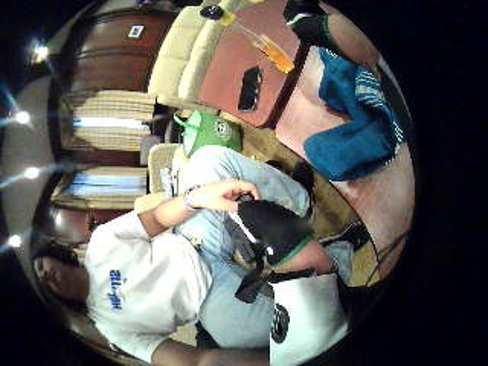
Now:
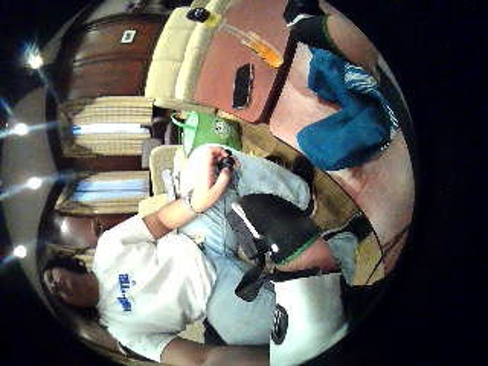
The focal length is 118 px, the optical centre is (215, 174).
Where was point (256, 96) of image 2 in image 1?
[263, 100]
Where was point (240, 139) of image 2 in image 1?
[241, 142]
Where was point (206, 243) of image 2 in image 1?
[203, 245]
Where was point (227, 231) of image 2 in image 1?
[225, 235]
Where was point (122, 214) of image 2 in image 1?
[117, 210]
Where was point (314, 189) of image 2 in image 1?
[313, 197]
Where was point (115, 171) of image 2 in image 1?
[112, 166]
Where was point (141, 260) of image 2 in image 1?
[134, 257]
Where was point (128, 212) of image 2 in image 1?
[124, 208]
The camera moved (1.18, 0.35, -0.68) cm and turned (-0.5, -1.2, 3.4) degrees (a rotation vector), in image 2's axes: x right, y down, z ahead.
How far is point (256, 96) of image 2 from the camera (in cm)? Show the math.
Same point in image 1: (263, 100)
Lens distortion: too large to triangulate
Depth by eye ~ 28.2 cm
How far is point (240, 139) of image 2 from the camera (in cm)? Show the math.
Same point in image 1: (241, 142)
Lens distortion: small
Without the rotation = (241, 142) rotated by (0.5, 1.2, -3.4) degrees = (242, 139)
Shift in x = 242 - 240 = 2 px, too small to triangulate
Depth by eye ~ 92.6 cm
